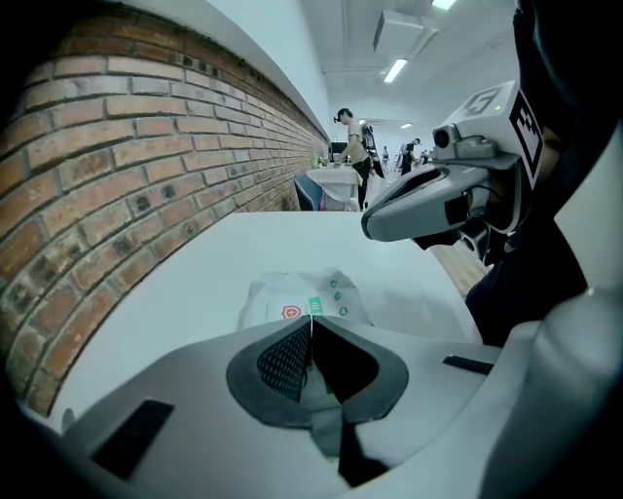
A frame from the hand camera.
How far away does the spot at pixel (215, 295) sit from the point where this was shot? 20.8 centimetres
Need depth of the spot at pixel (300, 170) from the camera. 146.5 centimetres
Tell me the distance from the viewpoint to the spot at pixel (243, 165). 58.0 centimetres
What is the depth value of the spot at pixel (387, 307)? 18.3 centimetres
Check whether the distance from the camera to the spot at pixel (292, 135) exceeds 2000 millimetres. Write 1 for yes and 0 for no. 0
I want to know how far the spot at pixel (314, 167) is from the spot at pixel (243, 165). 170.7 centimetres
